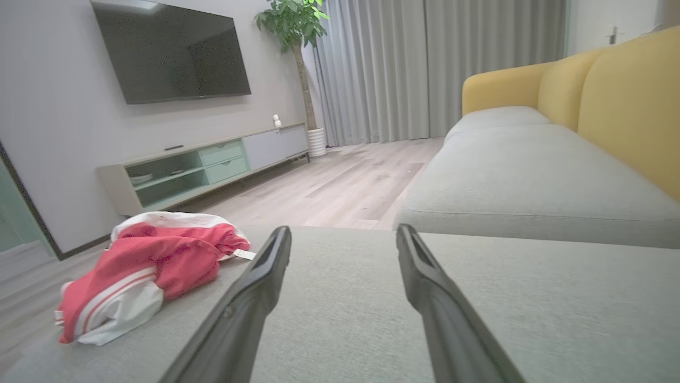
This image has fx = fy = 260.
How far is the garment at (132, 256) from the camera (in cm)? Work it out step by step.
Real size ~ 13.1 cm
Edge pixels: (115, 227), (162, 304)
Size in pixels = sqrt((162 - 115)**2 + (304 - 227)**2) = 90 px
Depth = focal length * real size / size in pixels = 260 * 13.1 / 90 = 37.8 cm
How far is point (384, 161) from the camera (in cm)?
271.7
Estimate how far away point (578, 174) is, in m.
0.593
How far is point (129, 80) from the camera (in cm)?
183.4
